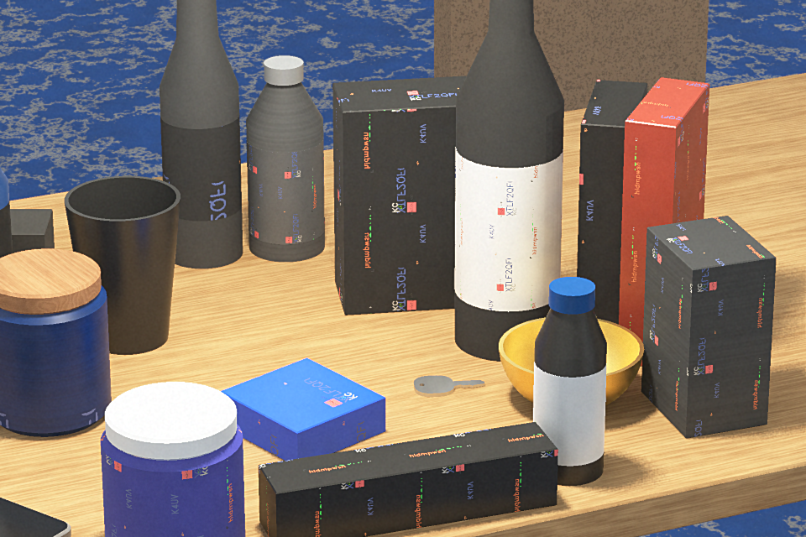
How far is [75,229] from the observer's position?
83.94 inches

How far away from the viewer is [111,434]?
6.090ft

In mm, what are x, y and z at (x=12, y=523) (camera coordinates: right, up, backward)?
(-250, -163, -1924)

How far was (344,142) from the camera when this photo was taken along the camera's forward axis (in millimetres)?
2170

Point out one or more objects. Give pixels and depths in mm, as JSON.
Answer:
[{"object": "bottle", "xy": [285, 167], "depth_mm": 2282}]

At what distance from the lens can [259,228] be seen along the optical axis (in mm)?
2311

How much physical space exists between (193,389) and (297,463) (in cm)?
8.5

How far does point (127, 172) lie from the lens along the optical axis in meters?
4.892

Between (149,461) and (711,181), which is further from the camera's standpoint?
(711,181)

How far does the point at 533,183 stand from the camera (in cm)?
210.2

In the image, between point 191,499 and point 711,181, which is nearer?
point 191,499

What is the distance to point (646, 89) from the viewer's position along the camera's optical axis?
2182mm

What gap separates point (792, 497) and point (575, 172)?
1.729ft

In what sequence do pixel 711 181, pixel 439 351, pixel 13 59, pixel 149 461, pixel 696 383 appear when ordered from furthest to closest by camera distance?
1. pixel 13 59
2. pixel 711 181
3. pixel 439 351
4. pixel 696 383
5. pixel 149 461

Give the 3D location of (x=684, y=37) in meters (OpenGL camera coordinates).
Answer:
(0.407, 0.334, -4.354)

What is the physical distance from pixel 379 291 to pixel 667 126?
0.276m

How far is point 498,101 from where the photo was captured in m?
2.080

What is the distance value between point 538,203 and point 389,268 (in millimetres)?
156
